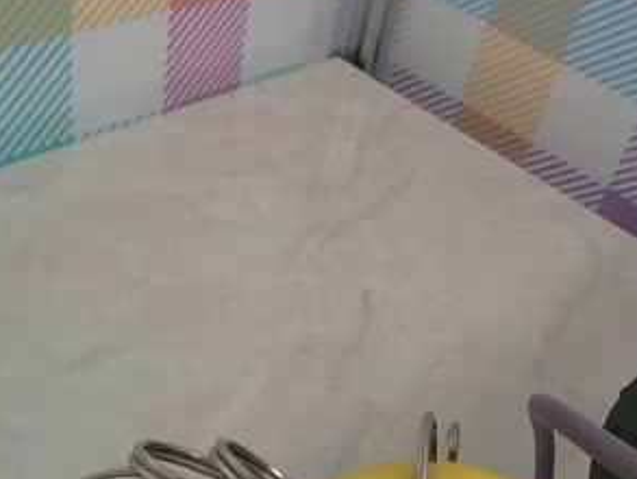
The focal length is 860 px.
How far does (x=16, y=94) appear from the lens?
0.621m

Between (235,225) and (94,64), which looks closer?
(235,225)

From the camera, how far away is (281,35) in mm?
803

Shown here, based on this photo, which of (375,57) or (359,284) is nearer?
(359,284)

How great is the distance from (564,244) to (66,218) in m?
0.371

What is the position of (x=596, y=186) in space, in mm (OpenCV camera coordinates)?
(264, -50, 786)

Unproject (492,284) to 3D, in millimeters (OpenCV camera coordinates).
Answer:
(127, 32, 613)

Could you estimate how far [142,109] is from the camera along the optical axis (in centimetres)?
72.0

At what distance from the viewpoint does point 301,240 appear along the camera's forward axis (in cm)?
61.5

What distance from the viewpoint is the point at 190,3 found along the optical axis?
0.695 m

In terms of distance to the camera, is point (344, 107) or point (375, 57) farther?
point (375, 57)

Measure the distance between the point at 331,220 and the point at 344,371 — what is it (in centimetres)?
14.9

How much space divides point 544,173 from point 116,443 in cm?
51.4

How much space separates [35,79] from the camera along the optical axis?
0.627m

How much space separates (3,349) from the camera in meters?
0.496

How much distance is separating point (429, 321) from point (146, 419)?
196mm

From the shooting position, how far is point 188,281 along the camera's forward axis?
1.847ft
